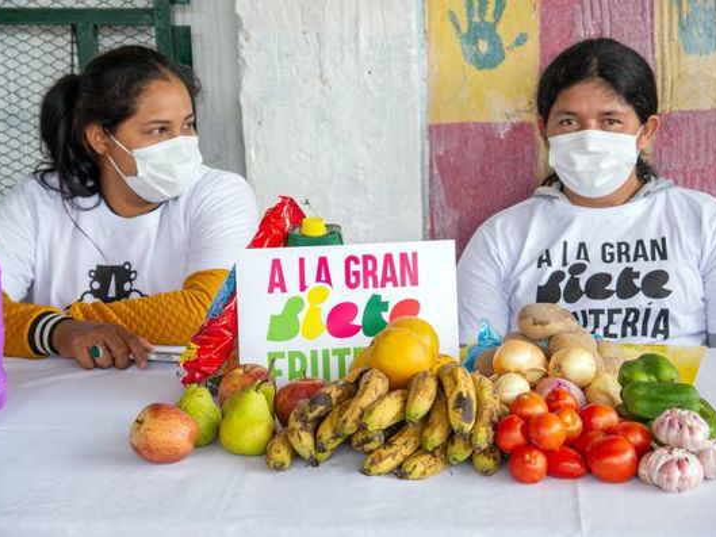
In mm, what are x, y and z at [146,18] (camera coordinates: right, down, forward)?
(-784, -930, 3265)

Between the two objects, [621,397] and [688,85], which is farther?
[688,85]

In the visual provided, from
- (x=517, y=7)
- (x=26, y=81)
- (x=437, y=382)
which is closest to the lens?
(x=437, y=382)

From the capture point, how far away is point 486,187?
301 cm

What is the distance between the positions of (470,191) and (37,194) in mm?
1401

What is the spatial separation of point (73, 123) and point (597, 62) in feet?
5.10

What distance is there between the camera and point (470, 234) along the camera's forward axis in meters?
3.06

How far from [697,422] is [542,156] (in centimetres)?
187

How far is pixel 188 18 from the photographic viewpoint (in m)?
3.22

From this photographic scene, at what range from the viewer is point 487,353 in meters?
1.56

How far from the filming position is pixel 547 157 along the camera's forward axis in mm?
2949

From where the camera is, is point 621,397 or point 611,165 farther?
point 611,165

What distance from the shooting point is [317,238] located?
1.62m

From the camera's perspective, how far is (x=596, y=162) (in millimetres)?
2431

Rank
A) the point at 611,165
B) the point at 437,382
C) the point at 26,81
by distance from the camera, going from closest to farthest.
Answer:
the point at 437,382 → the point at 611,165 → the point at 26,81

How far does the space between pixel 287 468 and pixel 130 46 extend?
1.75m

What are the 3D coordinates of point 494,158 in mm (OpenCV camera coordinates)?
(467, -374, 2984)

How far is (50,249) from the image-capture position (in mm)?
2567

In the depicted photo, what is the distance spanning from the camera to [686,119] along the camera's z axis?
112 inches

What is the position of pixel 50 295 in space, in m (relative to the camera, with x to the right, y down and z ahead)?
(-0.90, 0.08, 2.57)

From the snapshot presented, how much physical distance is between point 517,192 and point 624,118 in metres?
0.59

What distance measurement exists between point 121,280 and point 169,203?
0.90 feet
